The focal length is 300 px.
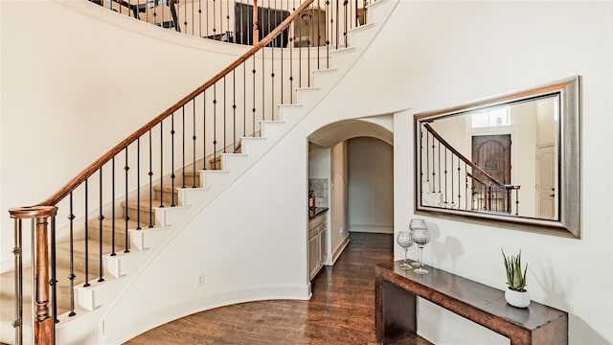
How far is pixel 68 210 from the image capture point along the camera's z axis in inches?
124

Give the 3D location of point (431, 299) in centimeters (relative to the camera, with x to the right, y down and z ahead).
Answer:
(83, 84, 201)

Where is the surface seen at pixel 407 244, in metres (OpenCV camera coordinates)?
(0.80, 0.57, 2.37)

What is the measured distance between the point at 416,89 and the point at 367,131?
1.16 metres

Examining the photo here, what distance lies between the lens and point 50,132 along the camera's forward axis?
3002 mm

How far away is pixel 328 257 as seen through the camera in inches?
182

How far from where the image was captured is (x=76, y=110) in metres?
3.19

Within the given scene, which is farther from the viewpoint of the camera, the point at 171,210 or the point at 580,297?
the point at 171,210

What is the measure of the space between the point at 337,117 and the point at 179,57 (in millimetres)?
2351

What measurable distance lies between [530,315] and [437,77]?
1700 millimetres

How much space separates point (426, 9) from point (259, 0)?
3.86 metres

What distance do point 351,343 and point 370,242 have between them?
12.3 ft

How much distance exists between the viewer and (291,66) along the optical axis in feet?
14.3

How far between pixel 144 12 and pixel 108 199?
10.8 ft

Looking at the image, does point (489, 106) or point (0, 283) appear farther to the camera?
point (0, 283)

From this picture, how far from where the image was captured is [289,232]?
11.2ft

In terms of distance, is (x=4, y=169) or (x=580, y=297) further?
(x=4, y=169)

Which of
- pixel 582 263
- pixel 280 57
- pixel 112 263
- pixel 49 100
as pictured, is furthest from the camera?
pixel 280 57

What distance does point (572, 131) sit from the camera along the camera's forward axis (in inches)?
61.8

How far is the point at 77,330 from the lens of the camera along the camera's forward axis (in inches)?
84.2

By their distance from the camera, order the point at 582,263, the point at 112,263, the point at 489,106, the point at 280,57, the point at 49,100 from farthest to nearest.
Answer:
the point at 280,57, the point at 49,100, the point at 112,263, the point at 489,106, the point at 582,263

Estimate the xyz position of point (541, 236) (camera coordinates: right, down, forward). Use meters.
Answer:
(1.35, 0.37, 1.73)

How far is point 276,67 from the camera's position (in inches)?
173
